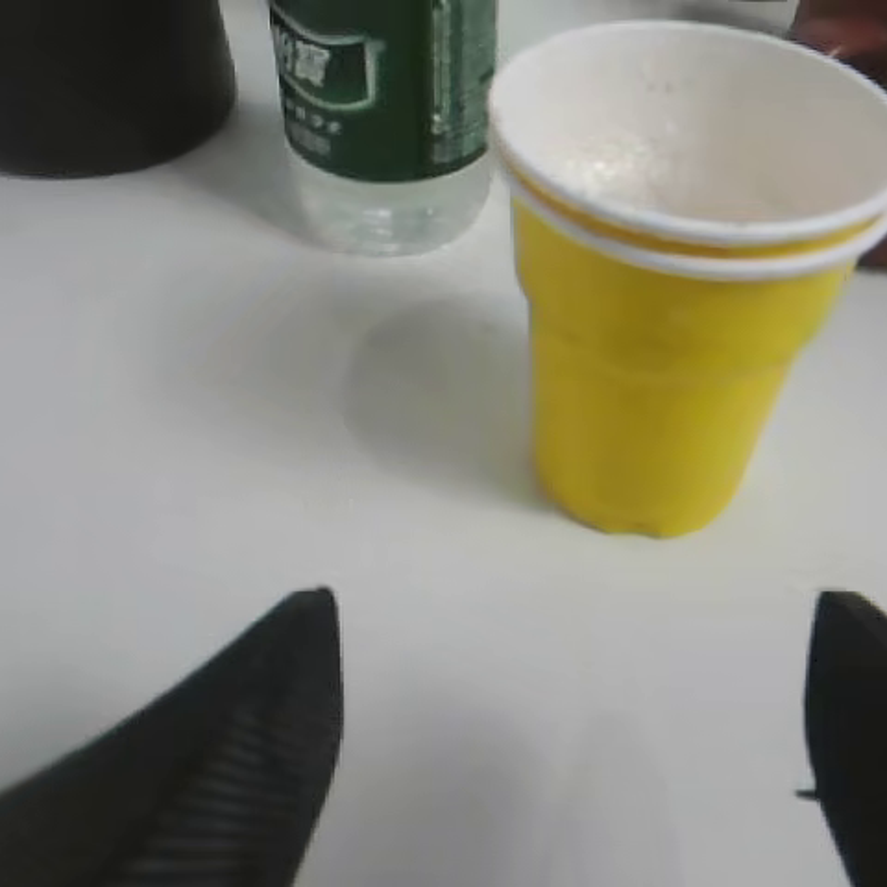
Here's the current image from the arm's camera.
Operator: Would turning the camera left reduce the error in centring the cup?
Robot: no
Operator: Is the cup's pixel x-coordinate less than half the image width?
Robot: no
